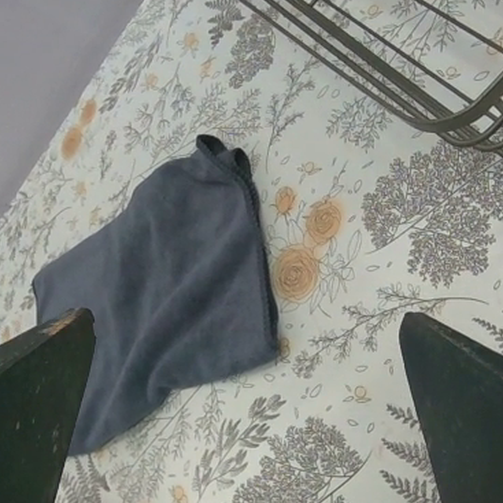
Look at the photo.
Which side of the fingers is the rack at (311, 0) on, and how far over?
A. 1.8 inches right
B. 1.8 inches left
A. 1.8 inches right
Please estimate how far the rack lies ahead of the gripper tips along its pointing axis.
A. 13.0 inches
B. 7.3 inches
C. 23.2 inches
D. 4.1 inches
A. 13.0 inches
